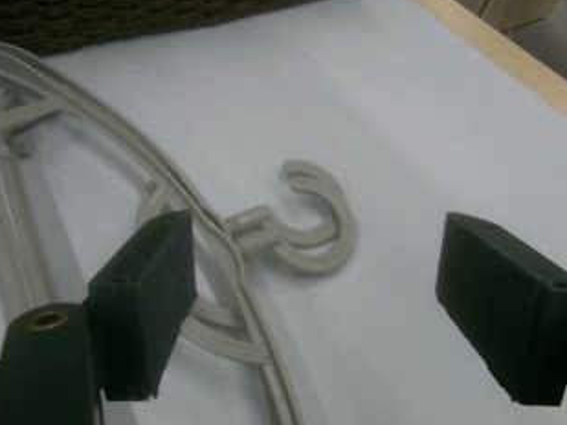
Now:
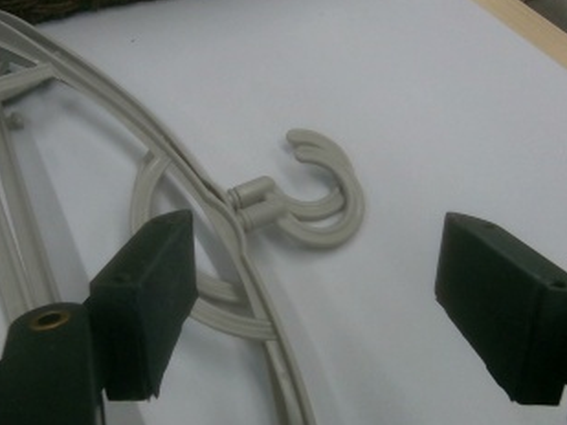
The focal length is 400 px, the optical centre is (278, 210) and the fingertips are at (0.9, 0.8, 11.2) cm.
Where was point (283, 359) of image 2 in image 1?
[280, 382]
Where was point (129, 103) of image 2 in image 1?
[133, 134]
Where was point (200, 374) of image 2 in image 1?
[199, 399]
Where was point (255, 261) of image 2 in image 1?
[253, 287]
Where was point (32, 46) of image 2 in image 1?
[41, 80]
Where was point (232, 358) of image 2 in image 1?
[230, 382]
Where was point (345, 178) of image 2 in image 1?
[339, 207]
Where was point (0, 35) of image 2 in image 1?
[12, 69]
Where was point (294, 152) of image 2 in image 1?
[290, 182]
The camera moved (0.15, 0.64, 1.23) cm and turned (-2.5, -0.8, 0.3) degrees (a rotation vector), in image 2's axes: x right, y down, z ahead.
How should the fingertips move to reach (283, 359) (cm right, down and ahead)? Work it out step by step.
Match in image 1: (280, 382)
Lens distortion: small
Corrected for the turn = (280, 382) rotated by (2.5, 0.8, -0.3) degrees = (286, 362)
Shift in x = 286 - 283 = 3 px, too small to triangulate
Depth ~ 19.1 cm
Right of the camera = (x - centre x) * depth / focal length = (283 - 278) * 19.1 / 400 = 0.2 cm
Down from the camera = (y - centre y) * depth / focal length = (359 - 210) * 19.1 / 400 = 7.1 cm
From the fingertips = (right, down, depth) - fingertips = (0.2, 7.1, 19.1) - (0.9, 0.8, 11.2) = (-0.7, 6.3, 7.9) cm
Between the fingers? no
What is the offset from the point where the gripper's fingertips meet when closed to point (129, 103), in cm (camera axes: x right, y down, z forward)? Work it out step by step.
Match in image 1: (133, 134)
Lens distortion: small
Corrected for the turn = (133, 134) rotated by (2.5, 0.8, -0.3) degrees = (138, 117)
Shift in y = 117 - 103 = 14 px
Pixels from centre = 117 - 210 = -93 px
Depth = (focal length * move down - pixels from centre * move ahead) / shift = (400 * 0.64 - (-93) * 1.23) / 14 = (256 - (-114.39)) / 14 = 370.39 / 14 = 26.5 cm
Right of the camera = (x - centre x) * depth / focal length = (129 - 278) * 26.5 / 400 = -9.9 cm
Down from the camera = (y - centre y) * depth / focal length = (103 - 210) * 26.5 / 400 = -7.1 cm
From the fingertips = (right, down, depth) - fingertips = (-9.9, -7.1, 26.5) - (0.9, 0.8, 11.2) = (-10.8, -7.9, 15.3) cm
Between the fingers? no
